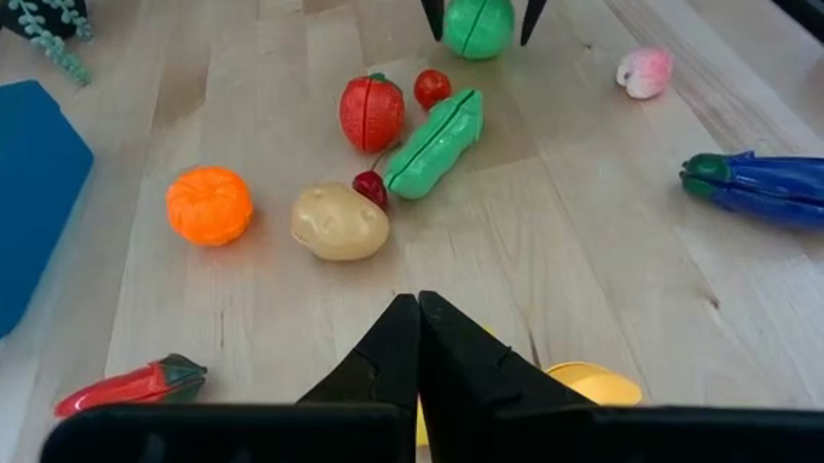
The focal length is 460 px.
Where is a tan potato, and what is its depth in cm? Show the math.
Position in the image: (342, 227)
Edges: (297, 199), (378, 250)
Apparent span = sqrt((378 - 297)^2 + (250 - 199)^2) = 96 px
Real span: about 5.3 cm
Depth = focal length * real span / apparent span = 460 * 5.3 / 96 = 25.4 cm
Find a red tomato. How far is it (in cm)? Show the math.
Position in the image: (433, 84)
Edges: (415, 97), (446, 77)
Apparent span = sqrt((446 - 415)^2 + (97 - 77)^2) = 37 px
Real span: about 2.4 cm
Depth = focal length * real span / apparent span = 460 * 2.4 / 37 = 29.8 cm
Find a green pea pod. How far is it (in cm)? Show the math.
Position in the image: (433, 148)
Edges: (420, 128), (454, 160)
Apparent span = sqrt((454 - 420)^2 + (160 - 128)^2) = 47 px
Real span: about 2.9 cm
Depth = focal length * real span / apparent span = 460 * 2.9 / 47 = 28.4 cm
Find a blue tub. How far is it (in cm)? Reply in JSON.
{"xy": [3, 158], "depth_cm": 29.7}
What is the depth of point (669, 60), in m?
0.277
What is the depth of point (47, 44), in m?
0.461
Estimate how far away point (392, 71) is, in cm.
35.5
